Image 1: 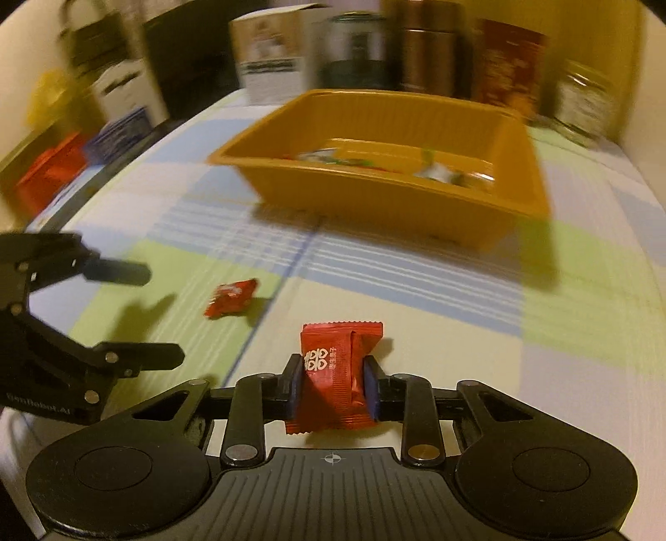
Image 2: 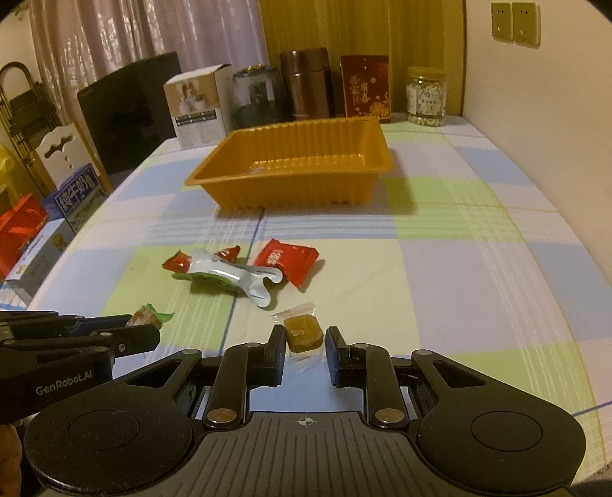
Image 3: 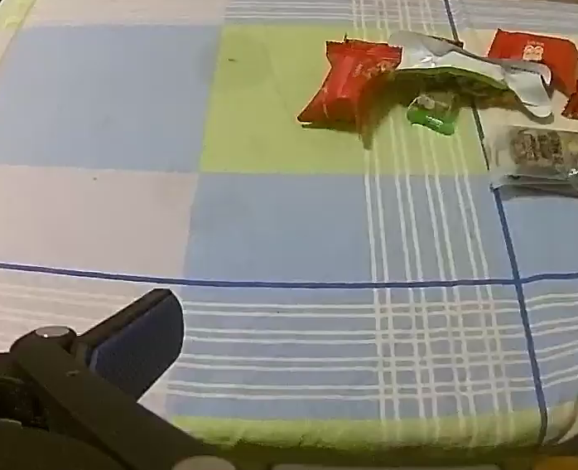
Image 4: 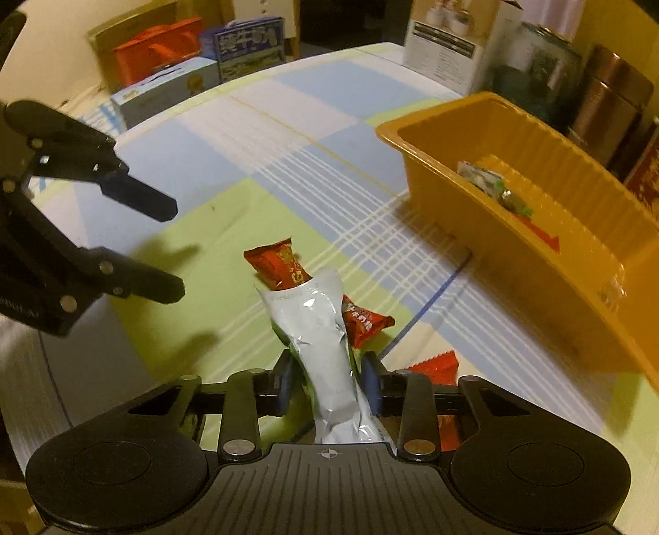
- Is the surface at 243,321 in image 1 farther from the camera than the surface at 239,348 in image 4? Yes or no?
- Yes
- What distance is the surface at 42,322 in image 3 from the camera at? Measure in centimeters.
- Roughly 30.5 cm
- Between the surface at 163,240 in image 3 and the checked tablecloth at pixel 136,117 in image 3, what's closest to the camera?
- The surface at 163,240 in image 3
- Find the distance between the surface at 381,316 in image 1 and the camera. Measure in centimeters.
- Roughly 19.8 cm
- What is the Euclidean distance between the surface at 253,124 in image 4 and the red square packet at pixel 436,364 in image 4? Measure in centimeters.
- Roughly 28.2 cm
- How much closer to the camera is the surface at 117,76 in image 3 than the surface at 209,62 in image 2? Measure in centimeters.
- 79.7 cm
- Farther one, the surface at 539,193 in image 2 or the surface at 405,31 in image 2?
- The surface at 405,31 in image 2
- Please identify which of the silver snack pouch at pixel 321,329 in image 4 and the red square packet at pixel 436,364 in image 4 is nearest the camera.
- The silver snack pouch
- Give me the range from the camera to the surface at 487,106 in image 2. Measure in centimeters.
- Roughly 48.7 cm
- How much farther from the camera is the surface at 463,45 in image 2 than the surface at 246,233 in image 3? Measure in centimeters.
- 14.5 cm
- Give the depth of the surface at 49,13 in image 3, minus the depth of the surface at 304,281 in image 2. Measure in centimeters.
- 17.7 cm
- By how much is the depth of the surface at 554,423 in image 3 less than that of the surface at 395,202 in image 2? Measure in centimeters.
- 10.2 cm
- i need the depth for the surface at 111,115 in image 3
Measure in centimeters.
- Roughly 39.5 cm
